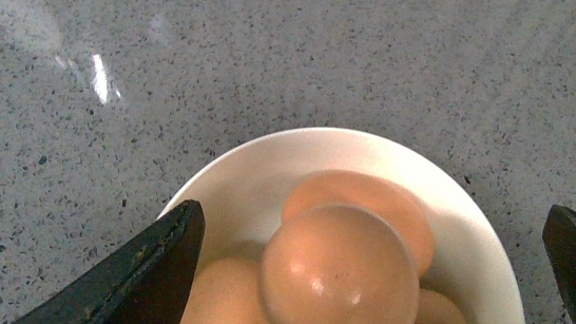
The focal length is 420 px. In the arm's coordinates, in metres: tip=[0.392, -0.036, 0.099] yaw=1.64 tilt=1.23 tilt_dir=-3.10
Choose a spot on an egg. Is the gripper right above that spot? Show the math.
Egg: at (339, 286)
Where the gripper would land: (367, 216)
Offset right in the picture ≈ -0.006 m
Offset up in the picture ≈ -0.017 m
Picture right, in the arm's axes = (cos(yaw), sin(yaw)) = (cos(1.64), sin(1.64)) = (-0.069, 0.998)
Picture up, in the arm's axes = (-sin(yaw), cos(yaw)) = (-0.998, -0.069)
Move = offset right × picture right + offset up × picture up = -0.006 × (-0.069, 0.998) + (-0.017) × (-0.998, -0.069) = (0.017, -0.005) m
Goal = tip + move = (0.392, -0.036) + (0.017, -0.005) = (0.409, -0.041) m
Length of the move = √(0.017² + (-0.005)²) = 0.018 m
Lined up (within 0.02 m)? 0.018 < 0.02, so yes
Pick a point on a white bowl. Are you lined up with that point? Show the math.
White bowl: at (243, 188)
Where the gripper would land: (367, 216)
Offset right in the picture ≈ -0.037 m
Offset up in the picture ≈ 0.031 m
Picture right, in the arm's axes = (cos(yaw), sin(yaw)) = (cos(1.64), sin(1.64)) = (-0.069, 0.998)
Picture up, in the arm's axes = (-sin(yaw), cos(yaw)) = (-0.998, -0.069)
Move = offset right × picture right + offset up × picture up = -0.037 × (-0.069, 0.998) + 0.031 × (-0.998, -0.069) = (-0.028, -0.039) m
Goal = tip + move = (0.392, -0.036) + (-0.028, -0.039) = (0.364, -0.075) m
Length of the move = √((-0.028)² + (-0.039)²) = 0.048 m
Lined up (within 0.02 m)? 0.048 ≥ 0.02, so no
